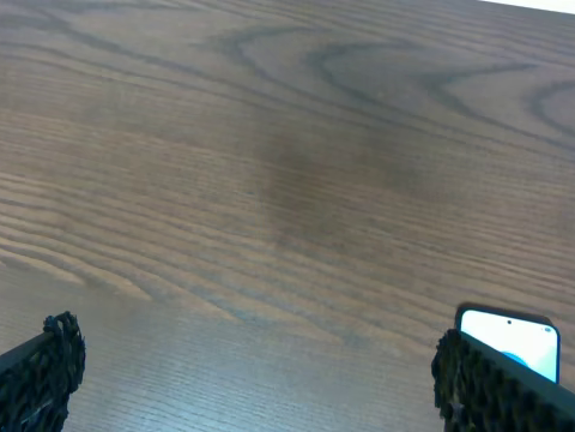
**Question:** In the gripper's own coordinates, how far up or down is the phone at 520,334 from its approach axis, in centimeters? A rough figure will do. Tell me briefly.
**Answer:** Go 14 centimeters down.

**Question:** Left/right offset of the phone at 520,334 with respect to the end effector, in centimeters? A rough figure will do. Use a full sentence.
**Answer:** Seen from the wrist camera, the phone at 520,334 is offset from the fingertips by 20 centimeters to the right.

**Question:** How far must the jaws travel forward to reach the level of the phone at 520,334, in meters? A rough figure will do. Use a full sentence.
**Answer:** For the fingertips to be even with the phone at 520,334, the arm must advance 0.16 meters.

